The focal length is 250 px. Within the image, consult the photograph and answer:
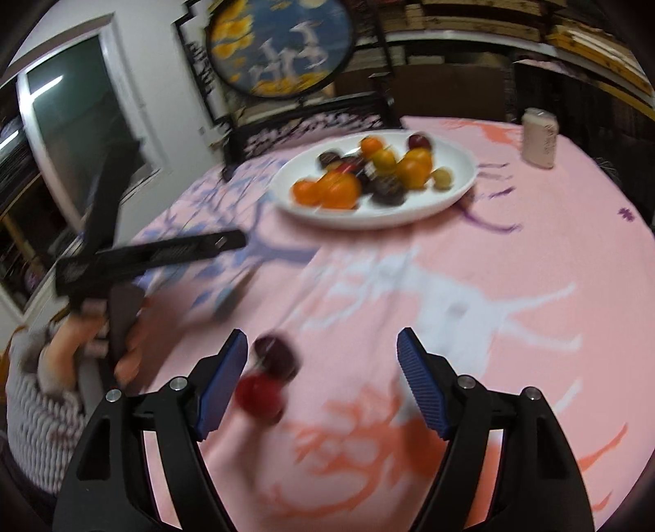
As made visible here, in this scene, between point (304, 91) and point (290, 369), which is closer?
point (290, 369)

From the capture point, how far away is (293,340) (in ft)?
0.581

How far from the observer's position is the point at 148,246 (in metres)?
0.132

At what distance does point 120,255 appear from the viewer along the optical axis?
12.0 centimetres

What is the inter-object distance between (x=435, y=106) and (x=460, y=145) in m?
0.775

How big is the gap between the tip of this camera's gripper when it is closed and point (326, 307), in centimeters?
6.3

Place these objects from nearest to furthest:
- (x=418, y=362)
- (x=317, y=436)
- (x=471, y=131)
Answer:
(x=418, y=362)
(x=317, y=436)
(x=471, y=131)

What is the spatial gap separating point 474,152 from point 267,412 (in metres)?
0.439

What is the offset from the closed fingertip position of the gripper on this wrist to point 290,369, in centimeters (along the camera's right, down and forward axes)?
(-2.2, 2.7, 1.9)

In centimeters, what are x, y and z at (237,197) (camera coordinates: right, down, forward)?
(-14.5, -11.5, 39.2)

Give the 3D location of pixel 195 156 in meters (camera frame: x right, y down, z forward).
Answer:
(-0.747, -0.643, 1.220)

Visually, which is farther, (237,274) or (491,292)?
(237,274)

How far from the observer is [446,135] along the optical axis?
40.7 cm

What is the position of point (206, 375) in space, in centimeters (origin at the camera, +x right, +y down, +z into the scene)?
(-4.4, 4.0, 8.0)

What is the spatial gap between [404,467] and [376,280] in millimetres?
139

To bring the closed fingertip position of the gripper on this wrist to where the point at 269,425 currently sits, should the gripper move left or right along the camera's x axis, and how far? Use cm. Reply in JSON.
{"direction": "left", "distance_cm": 3.6}

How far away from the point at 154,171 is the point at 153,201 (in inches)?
7.80

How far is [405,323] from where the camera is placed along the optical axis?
164 mm

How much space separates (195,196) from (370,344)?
0.487 metres

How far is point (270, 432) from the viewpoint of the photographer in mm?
129

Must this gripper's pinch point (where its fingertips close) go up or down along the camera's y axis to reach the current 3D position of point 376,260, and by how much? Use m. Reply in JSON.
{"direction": "up", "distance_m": 0.043}

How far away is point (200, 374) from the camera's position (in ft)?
0.264

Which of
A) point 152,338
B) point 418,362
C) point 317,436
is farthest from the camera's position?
point 152,338

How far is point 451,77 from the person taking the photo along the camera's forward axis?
2.481ft

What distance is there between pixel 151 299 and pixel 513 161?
1.827 feet

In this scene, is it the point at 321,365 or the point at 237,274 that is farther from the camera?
the point at 237,274

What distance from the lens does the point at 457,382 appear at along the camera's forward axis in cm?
7.2
